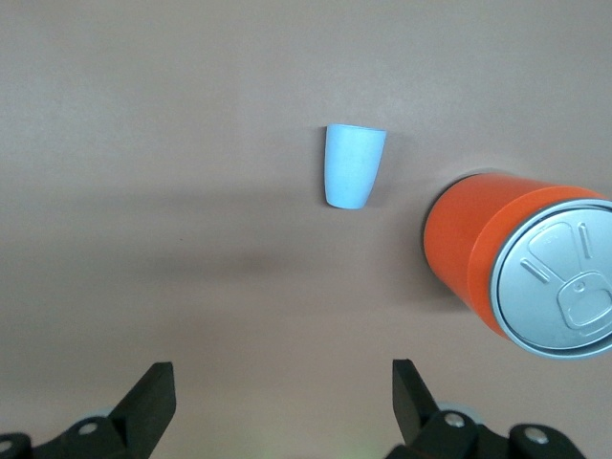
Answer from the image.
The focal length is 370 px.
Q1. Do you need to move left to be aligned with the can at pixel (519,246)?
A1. no

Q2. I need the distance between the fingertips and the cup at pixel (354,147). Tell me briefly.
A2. approx 34.1 centimetres

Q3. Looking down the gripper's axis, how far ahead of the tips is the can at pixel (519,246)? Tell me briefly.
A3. Estimated 18.6 centimetres.

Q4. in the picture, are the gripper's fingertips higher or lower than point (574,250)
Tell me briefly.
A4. The gripper's fingertips are lower in the picture.

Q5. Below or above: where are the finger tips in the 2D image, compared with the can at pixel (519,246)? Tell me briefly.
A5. In the 2D image, the finger tips are below the can at pixel (519,246).

